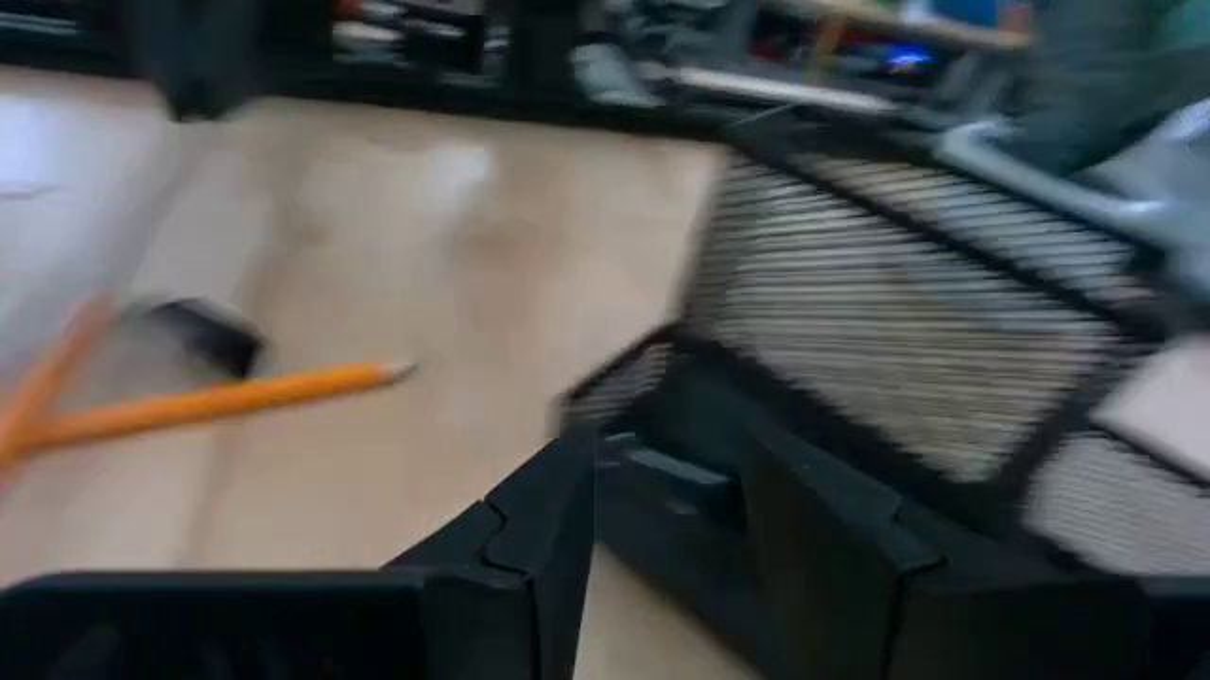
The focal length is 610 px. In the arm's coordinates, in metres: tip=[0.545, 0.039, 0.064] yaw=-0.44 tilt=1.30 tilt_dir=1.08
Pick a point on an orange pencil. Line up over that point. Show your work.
Orange pencil: pixel (157, 412)
Where the gripper would land: (601, 638)
Error right in the picture ≈ -0.128 m
Error up in the picture ≈ 0.048 m
Picture right, in the arm's axes = (cos(yaw), sin(yaw)) = (cos(-0.44), sin(-0.44)) = (0.905, -0.426)
Picture up, in the arm's axes = (-sin(yaw), cos(yaw)) = (0.426, 0.905)
Move = error right × picture right + error up × picture up = -0.128 × (0.905, -0.426) + 0.048 × (0.426, 0.905) = (-0.095, 0.098) m
Target = tip + move = (0.545, 0.039) + (-0.095, 0.098) = (0.450, 0.137) m
Distance to move = √((-0.095)² + 0.098²) = 0.136 m
Lined up before moving (within 0.02 m)? 0.136 ≥ 0.02, so no
